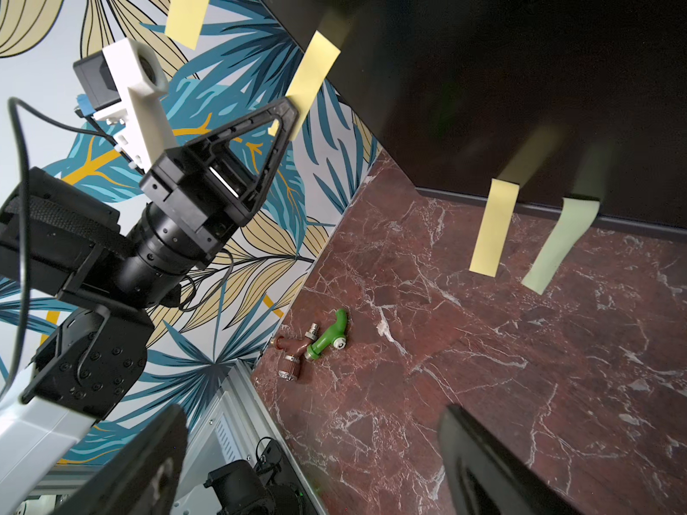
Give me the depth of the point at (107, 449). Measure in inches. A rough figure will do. Maybe 21 in.
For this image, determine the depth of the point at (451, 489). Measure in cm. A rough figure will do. I'd say 9 cm.
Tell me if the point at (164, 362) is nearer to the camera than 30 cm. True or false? False
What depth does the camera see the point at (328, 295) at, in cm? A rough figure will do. Depth: 59 cm.
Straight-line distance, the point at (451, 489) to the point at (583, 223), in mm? About 204 mm apart.
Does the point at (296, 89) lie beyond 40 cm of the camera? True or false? False
